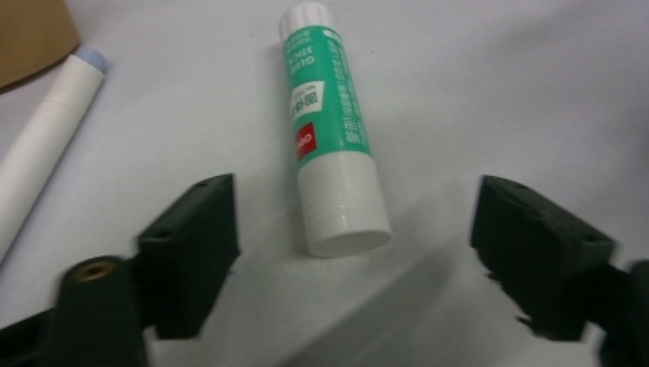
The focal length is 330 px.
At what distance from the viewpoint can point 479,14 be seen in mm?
174

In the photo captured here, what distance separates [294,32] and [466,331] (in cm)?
11.9

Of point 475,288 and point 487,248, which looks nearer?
point 487,248

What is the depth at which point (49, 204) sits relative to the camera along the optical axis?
4.37 inches

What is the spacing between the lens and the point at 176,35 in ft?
0.494

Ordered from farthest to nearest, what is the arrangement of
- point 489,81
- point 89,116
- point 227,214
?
point 489,81 > point 89,116 > point 227,214

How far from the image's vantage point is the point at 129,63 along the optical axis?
141 mm

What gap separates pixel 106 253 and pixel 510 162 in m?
0.151

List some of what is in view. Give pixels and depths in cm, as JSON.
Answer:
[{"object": "glue stick", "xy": [332, 130], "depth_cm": 10.2}]

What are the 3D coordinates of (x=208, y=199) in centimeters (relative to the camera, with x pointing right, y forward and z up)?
(-2.6, 7.6, -0.4)

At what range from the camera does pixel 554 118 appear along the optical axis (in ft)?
0.478

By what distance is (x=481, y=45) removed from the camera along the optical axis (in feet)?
0.537

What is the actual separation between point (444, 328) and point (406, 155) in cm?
6.3

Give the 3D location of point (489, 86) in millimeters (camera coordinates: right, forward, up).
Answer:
(75, 151, 45)

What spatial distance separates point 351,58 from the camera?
0.499ft

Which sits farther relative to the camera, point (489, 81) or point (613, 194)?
point (489, 81)

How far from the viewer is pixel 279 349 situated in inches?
3.82

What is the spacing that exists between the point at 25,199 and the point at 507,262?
141 mm
